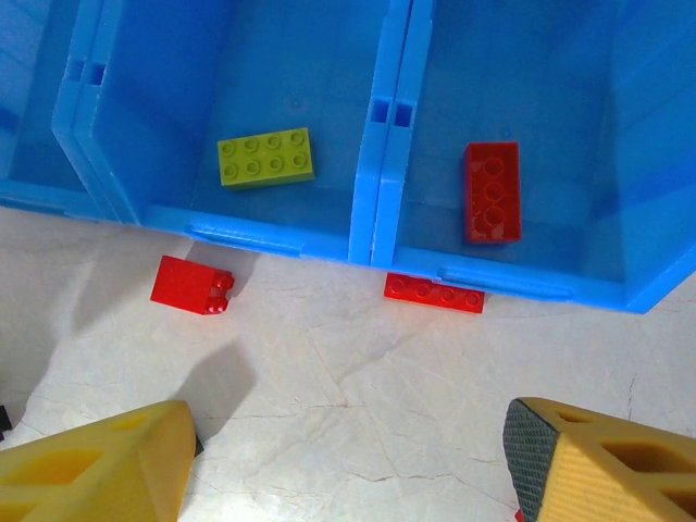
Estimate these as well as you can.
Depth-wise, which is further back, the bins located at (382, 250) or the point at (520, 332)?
the point at (520, 332)
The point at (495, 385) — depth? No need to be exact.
about 0.29 m
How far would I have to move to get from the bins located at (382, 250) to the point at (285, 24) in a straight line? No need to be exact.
about 0.21 m
